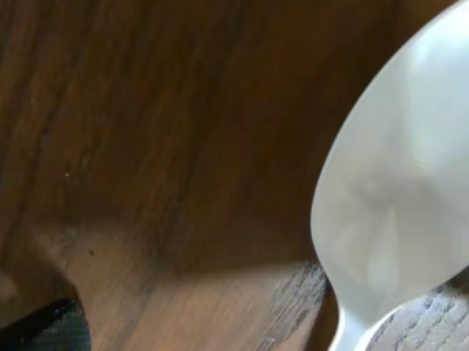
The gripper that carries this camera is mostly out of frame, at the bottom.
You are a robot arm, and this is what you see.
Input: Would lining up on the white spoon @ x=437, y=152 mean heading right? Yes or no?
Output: Yes
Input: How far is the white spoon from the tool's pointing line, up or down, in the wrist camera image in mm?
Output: Moving 39 millimetres up aligns it.
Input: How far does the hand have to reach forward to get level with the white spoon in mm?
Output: Around 7 millimetres to go.
